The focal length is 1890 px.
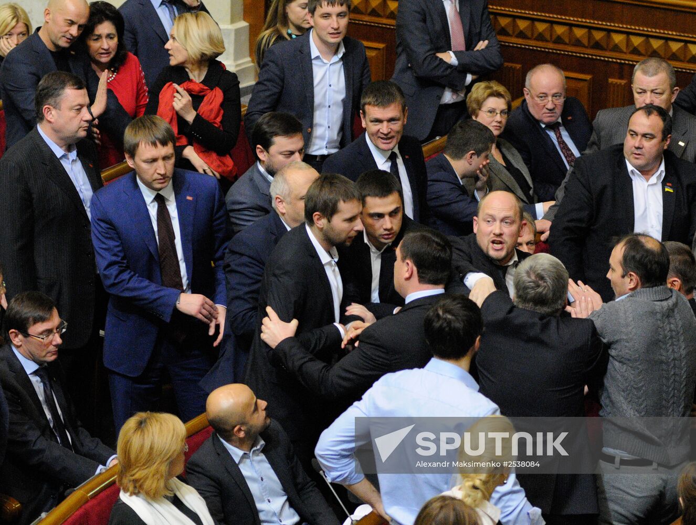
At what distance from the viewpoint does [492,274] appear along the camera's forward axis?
23.1 ft

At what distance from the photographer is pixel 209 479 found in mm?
5887

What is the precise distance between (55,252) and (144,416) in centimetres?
239

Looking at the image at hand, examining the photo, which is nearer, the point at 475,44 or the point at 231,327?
the point at 231,327

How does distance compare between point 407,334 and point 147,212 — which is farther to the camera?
point 147,212

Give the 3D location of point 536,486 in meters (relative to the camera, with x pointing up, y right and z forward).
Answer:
(-0.70, 0.59, 5.93)

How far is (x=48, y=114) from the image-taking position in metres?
7.57

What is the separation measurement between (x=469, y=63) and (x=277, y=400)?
14.2ft

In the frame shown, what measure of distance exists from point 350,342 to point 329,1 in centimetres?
317

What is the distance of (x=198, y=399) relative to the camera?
25.5 feet

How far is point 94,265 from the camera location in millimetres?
7906

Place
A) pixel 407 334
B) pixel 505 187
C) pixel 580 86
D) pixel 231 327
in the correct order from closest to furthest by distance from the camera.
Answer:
1. pixel 407 334
2. pixel 231 327
3. pixel 505 187
4. pixel 580 86

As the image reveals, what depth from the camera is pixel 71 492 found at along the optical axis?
600 centimetres

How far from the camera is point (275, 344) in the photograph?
6137 millimetres

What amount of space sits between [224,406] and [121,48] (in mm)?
3898

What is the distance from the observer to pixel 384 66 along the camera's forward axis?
42.9 ft

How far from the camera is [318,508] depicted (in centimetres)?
625

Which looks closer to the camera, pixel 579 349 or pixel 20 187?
pixel 579 349

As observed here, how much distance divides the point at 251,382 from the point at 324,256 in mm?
544

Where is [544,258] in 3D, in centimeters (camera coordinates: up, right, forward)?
(1, 61, 584)

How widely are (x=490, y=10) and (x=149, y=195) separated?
16.9 feet

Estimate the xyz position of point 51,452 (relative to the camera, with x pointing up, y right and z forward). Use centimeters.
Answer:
(-65, -101, 643)

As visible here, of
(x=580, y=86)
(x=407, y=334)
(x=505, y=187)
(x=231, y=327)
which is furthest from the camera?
(x=580, y=86)
